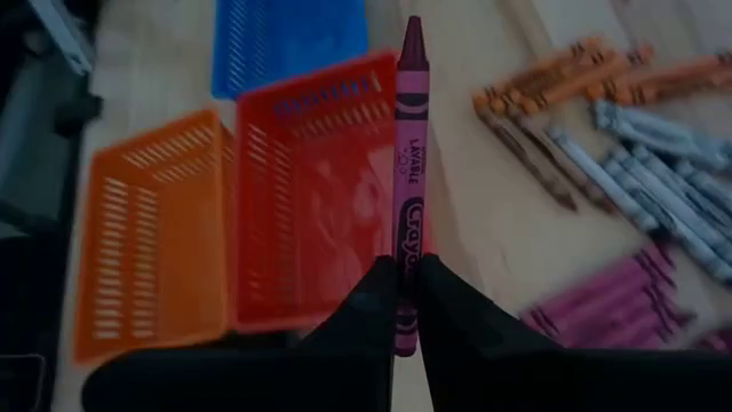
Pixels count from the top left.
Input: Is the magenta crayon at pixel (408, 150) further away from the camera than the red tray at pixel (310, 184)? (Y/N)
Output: N
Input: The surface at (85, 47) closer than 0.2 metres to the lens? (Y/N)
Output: N
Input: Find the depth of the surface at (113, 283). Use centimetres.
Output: 26 centimetres
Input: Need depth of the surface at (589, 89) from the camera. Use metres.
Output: 0.23 metres
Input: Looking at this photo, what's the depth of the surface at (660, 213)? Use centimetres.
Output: 20 centimetres
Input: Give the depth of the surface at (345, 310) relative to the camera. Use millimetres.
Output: 71 millimetres
